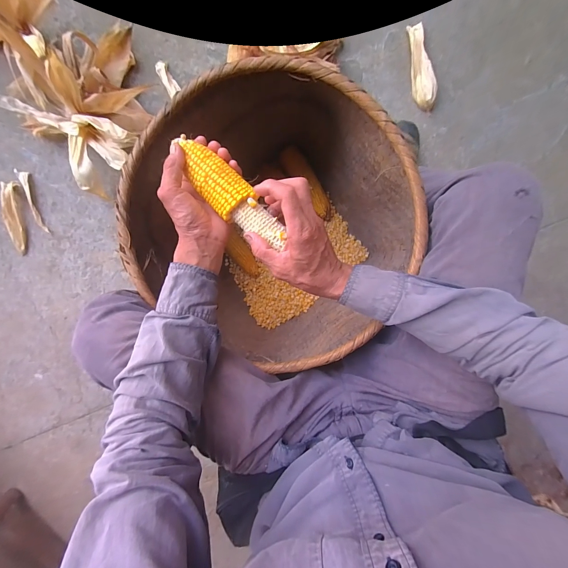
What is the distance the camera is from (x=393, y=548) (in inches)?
7.30

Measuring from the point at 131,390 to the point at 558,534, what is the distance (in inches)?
14.39

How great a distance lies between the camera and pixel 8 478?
2.958 ft

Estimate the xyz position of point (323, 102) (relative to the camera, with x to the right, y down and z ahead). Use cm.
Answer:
(8.1, -36.9, 53.6)

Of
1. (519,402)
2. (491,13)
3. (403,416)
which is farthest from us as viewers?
(491,13)

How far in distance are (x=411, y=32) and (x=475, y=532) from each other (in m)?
1.04

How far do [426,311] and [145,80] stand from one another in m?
0.95

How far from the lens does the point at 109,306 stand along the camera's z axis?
0.35 metres

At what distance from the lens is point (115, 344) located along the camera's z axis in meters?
0.33

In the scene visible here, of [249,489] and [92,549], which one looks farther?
[249,489]

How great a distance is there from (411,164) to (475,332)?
24.7cm

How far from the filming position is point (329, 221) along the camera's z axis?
2.475ft

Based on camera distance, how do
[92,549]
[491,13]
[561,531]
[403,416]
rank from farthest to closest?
[491,13]
[403,416]
[92,549]
[561,531]

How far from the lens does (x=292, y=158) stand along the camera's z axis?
0.70 m

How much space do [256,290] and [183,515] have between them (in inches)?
22.44

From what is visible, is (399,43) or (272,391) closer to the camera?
(272,391)

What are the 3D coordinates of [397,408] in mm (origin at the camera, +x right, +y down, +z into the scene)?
(164, 180, 382)

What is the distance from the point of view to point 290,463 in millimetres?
360

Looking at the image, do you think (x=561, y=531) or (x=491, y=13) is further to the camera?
(x=491, y=13)

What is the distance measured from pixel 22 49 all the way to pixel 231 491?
98.2 centimetres

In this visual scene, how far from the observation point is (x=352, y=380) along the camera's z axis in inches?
17.36

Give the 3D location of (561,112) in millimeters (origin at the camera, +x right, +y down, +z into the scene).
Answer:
(802, -496, 761)

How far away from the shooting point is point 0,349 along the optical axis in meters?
0.84
